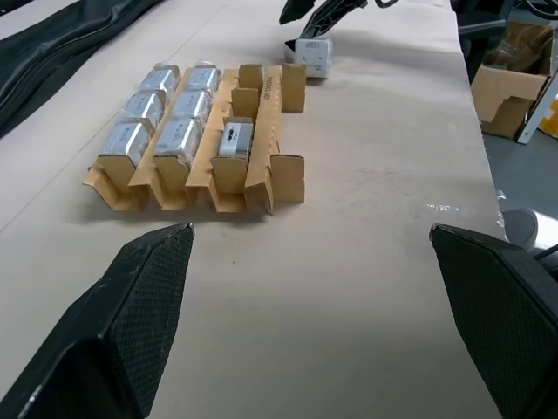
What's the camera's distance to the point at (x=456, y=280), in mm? 88
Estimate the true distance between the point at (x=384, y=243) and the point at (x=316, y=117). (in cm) 16.6
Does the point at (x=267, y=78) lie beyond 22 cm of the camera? yep
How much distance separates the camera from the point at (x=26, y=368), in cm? 5.3
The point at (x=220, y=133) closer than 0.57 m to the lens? yep
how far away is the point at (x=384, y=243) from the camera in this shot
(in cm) 23.9
